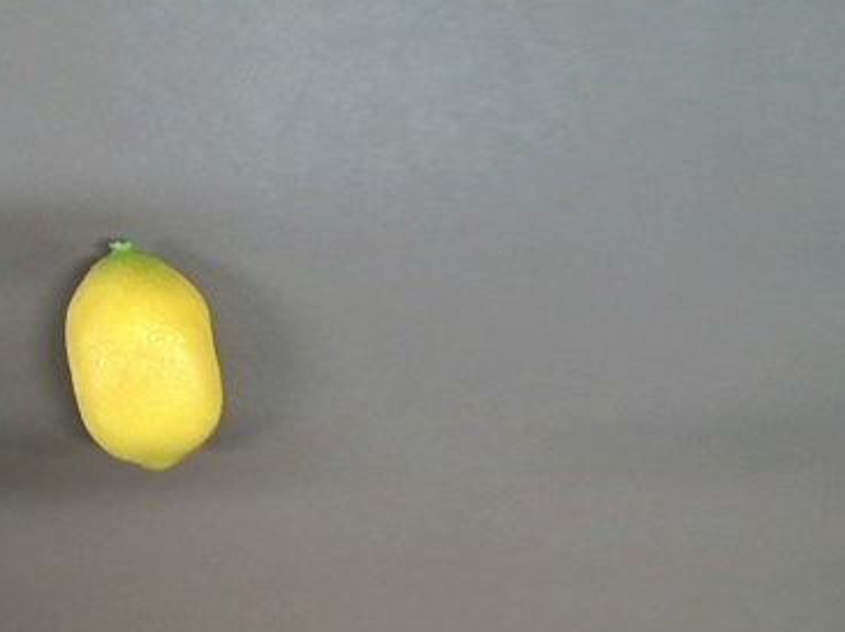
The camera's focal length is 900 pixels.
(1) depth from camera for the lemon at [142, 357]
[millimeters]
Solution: 331 millimeters
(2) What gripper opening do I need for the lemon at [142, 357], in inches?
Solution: 2.2 inches
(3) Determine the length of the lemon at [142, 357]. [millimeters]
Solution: 94 millimeters
